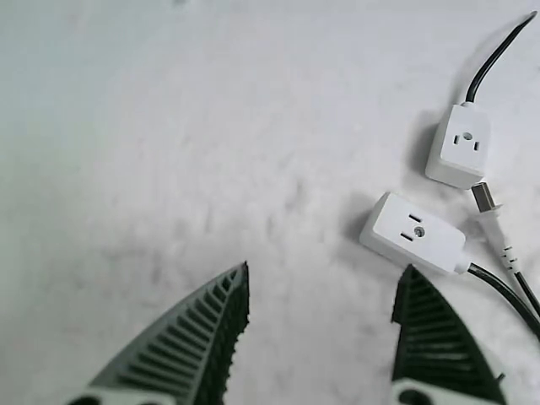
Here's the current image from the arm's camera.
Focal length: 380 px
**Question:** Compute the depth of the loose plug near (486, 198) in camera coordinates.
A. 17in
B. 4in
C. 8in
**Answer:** C.

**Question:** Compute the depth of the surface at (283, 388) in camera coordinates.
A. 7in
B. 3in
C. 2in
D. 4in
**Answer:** A.

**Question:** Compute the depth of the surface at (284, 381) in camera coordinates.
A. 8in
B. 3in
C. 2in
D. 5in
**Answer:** A.

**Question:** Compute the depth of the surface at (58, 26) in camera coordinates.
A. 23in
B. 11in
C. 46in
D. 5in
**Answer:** B.

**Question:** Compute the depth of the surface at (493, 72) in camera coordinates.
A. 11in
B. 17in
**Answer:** A.

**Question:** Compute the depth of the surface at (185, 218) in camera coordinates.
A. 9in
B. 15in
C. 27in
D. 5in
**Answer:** A.

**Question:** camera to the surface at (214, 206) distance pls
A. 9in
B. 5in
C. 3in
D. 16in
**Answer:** A.

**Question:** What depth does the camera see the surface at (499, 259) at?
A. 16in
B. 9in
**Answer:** B.

